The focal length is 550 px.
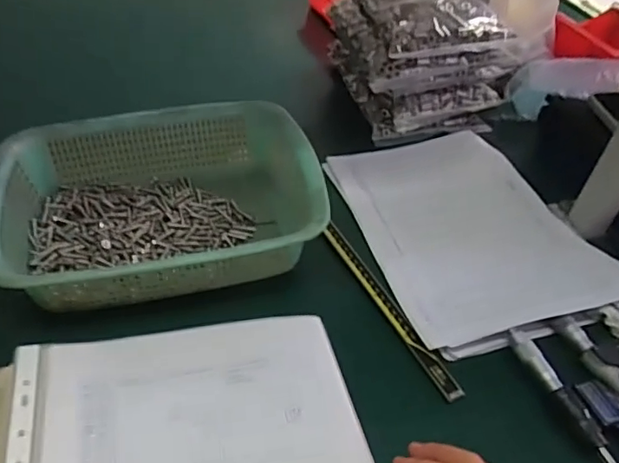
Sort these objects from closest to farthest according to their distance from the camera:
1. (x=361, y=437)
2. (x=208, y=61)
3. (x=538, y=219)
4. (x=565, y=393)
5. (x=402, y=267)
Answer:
1. (x=361, y=437)
2. (x=565, y=393)
3. (x=402, y=267)
4. (x=538, y=219)
5. (x=208, y=61)

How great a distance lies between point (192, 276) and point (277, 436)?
0.641 feet

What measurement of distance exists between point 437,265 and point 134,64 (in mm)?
860

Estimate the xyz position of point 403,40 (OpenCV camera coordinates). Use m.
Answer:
(0.101, -0.204, 0.618)

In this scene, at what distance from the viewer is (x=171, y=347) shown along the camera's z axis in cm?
41.1

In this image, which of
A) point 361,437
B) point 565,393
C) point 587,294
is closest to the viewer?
point 361,437

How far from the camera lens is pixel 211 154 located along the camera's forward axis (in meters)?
0.615

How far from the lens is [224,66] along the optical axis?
1203mm

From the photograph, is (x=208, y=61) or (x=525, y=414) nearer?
(x=525, y=414)

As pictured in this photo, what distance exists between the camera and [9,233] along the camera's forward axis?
1.591 ft

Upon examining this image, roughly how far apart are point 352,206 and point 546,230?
203 mm

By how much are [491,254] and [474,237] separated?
3.2 cm

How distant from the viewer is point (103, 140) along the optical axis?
0.570 m

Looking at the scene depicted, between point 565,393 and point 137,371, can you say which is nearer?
point 137,371

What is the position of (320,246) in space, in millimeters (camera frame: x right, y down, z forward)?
(11, 16, 558)

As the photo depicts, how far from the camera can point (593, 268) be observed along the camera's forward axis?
51.6 centimetres

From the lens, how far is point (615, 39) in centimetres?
82.9

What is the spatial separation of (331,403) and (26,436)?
206mm

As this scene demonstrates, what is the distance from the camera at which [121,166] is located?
0.585 metres

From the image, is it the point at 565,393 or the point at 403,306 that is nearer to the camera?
the point at 565,393

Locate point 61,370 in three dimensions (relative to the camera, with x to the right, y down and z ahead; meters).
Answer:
(-0.178, 0.100, 0.383)

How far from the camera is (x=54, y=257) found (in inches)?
19.80

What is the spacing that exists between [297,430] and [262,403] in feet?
0.105
